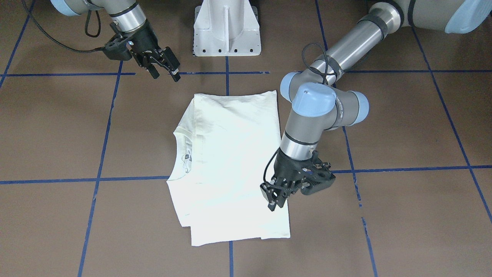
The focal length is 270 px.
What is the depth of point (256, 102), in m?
0.930
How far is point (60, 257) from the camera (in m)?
0.718
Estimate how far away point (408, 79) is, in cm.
102.3
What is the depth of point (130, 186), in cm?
80.8
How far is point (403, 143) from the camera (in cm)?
91.0
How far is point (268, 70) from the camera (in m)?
1.012
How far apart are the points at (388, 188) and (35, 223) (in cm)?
105.6
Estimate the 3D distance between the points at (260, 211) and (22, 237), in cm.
66.0
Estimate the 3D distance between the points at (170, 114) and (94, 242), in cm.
44.3
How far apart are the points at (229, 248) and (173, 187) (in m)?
0.244
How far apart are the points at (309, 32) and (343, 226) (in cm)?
77.6
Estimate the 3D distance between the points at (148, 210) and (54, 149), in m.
0.372
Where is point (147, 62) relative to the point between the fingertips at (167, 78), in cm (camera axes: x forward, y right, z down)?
-3.2, -4.7, -3.7
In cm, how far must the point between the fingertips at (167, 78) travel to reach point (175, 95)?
15.2
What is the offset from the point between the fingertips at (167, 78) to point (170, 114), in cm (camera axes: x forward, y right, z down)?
11.6, -2.6, 9.9
